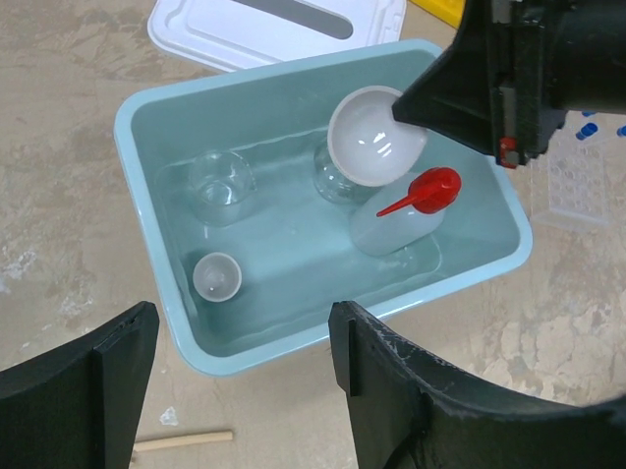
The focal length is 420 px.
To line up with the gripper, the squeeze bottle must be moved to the left in this image.
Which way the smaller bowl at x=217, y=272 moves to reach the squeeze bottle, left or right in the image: right.
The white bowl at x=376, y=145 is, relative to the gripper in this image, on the right.
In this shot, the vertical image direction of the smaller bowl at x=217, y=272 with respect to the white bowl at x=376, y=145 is down.
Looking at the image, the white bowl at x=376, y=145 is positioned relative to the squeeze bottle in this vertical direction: up.
